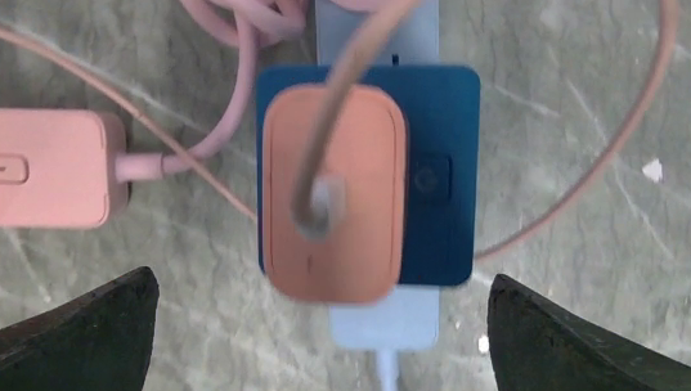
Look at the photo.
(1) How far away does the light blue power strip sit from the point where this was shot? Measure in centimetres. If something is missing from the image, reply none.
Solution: 21.7
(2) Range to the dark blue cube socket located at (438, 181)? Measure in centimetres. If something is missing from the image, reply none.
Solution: 14.5
